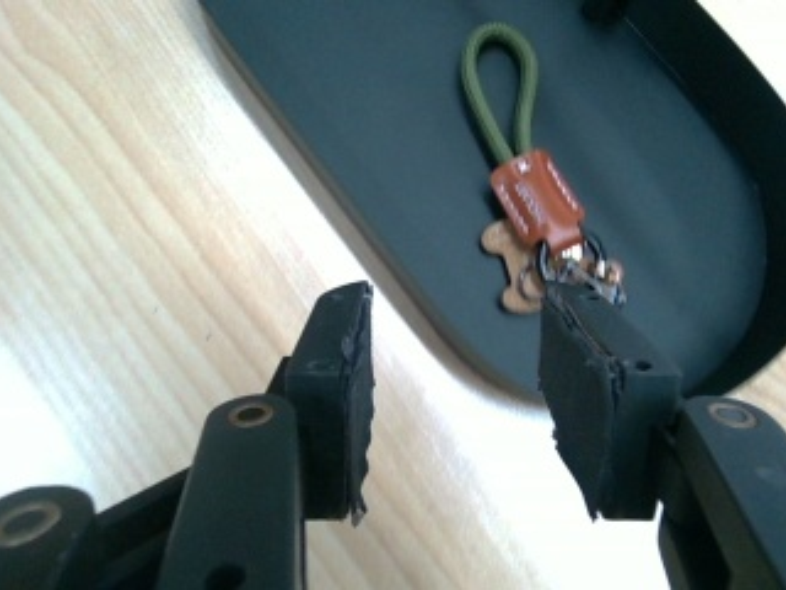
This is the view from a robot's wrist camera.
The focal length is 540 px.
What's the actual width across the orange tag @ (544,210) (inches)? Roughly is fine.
about 1 inch

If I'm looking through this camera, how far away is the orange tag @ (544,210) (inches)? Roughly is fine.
about 8 inches

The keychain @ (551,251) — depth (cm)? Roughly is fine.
about 20 centimeters

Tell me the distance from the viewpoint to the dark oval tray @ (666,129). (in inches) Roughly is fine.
about 9 inches

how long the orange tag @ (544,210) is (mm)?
about 38 millimeters

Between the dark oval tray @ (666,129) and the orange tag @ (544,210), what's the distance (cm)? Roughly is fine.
about 7 centimeters

